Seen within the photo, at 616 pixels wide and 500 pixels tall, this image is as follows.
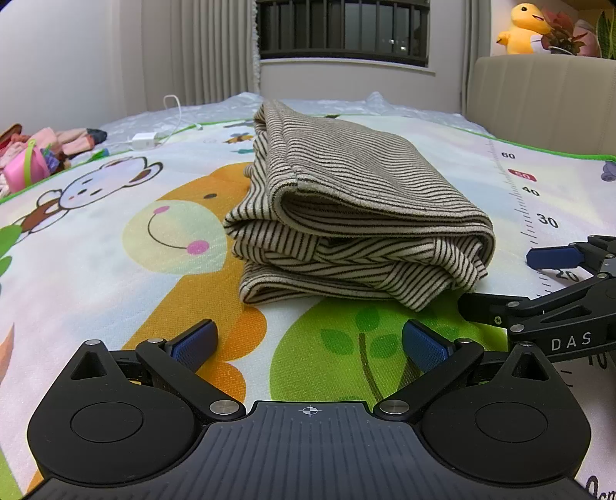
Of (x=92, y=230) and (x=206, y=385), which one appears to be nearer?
(x=206, y=385)

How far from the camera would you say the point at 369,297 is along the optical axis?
16.7cm

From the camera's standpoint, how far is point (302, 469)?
42mm

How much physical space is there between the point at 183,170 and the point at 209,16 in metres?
2.104

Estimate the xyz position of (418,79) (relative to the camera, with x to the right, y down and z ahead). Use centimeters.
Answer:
(77.6, -124.5, 167.8)

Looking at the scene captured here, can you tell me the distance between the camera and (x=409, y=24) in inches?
60.47

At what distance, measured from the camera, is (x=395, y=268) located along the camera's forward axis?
15.5 centimetres

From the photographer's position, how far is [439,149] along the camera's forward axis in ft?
1.494

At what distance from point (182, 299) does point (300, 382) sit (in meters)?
0.091

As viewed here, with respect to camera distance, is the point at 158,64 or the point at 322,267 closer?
the point at 322,267

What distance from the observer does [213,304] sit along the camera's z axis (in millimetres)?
165

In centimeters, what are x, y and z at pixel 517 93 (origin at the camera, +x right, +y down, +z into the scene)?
(66.2, -51.2, 62.9)

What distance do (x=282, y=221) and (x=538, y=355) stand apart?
4.49 inches

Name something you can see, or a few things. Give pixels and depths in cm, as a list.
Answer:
- play mat (116,246): 21.1 cm
- striped sweater (358,215): 13.4 cm

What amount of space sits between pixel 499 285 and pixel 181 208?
0.943 ft

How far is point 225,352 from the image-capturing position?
138 mm

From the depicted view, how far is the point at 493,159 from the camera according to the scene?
457mm

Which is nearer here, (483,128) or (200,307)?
(200,307)
